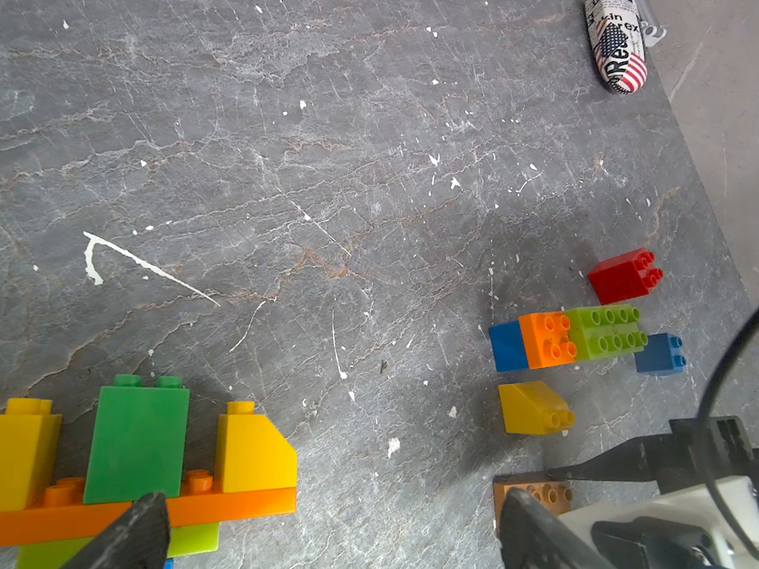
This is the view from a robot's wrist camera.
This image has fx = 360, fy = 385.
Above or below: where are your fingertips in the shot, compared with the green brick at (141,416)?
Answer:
Below
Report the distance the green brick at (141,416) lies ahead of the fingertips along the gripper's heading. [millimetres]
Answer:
44 mm
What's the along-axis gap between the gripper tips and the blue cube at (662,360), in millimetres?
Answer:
210 mm
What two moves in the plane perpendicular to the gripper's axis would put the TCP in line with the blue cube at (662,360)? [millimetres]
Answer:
Right by 297 mm, then down by 97 mm
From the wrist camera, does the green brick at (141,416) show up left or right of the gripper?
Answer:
Left
